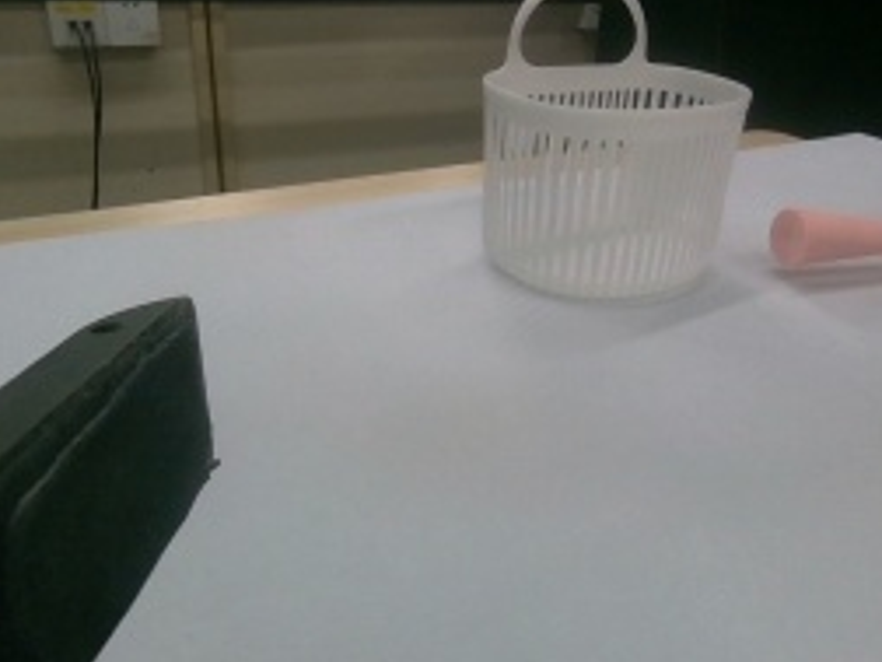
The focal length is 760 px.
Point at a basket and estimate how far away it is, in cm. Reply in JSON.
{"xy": [614, 134], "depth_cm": 32.0}
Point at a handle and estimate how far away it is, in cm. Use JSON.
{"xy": [813, 236], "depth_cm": 38.4}
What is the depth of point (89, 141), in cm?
134.9
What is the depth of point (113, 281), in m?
0.35
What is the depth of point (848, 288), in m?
0.40
